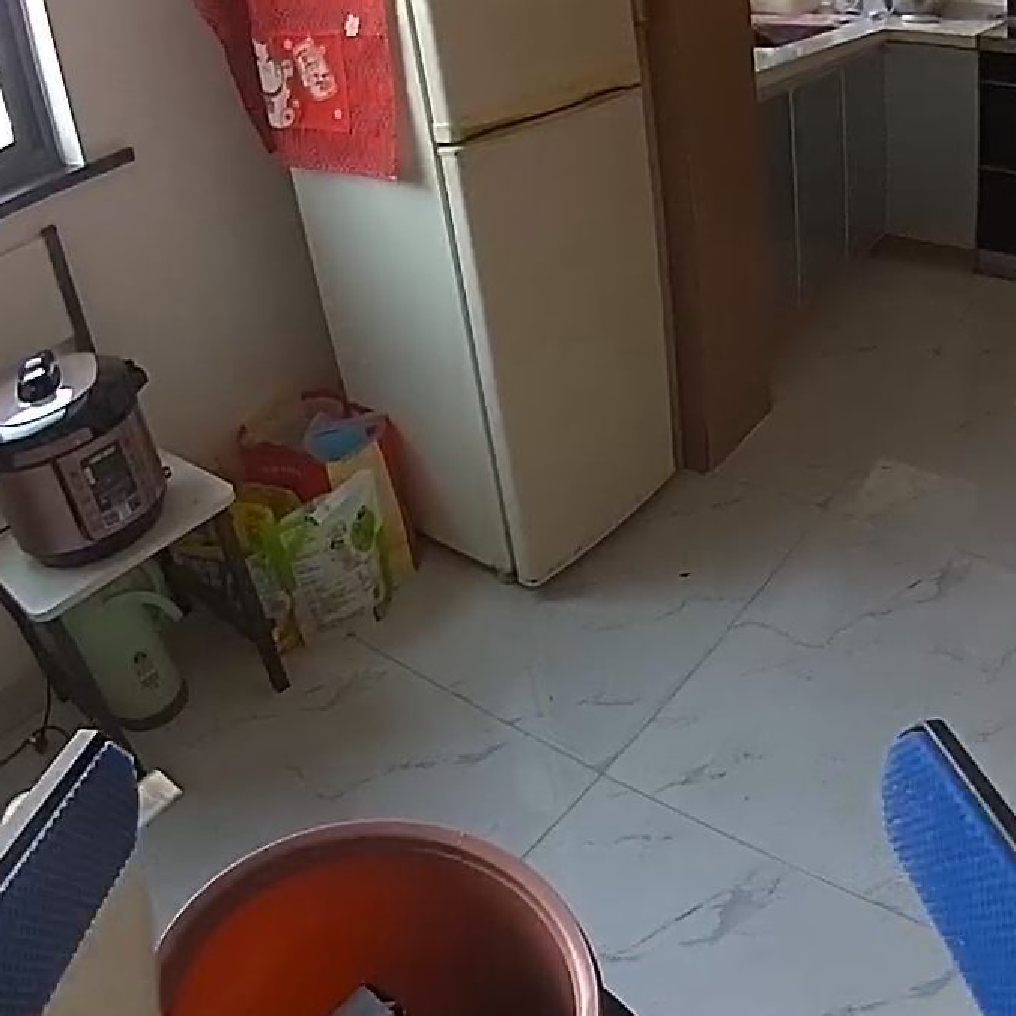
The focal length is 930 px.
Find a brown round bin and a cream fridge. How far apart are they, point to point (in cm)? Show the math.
Brown round bin: at (430, 916), depth ≈ 52.6 cm
Cream fridge: at (496, 298), depth ≈ 143.5 cm
Difference in the image plane ≈ 54.3 cm
Depth difference = 143.5 - 52.6 = 90.9 cm
Distance = √(difference in the image plane² + depth difference²) = √(54.3² + 90.9²) = 105.9 cm
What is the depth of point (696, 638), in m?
1.582
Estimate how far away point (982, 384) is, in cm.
213.4
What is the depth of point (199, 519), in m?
1.378
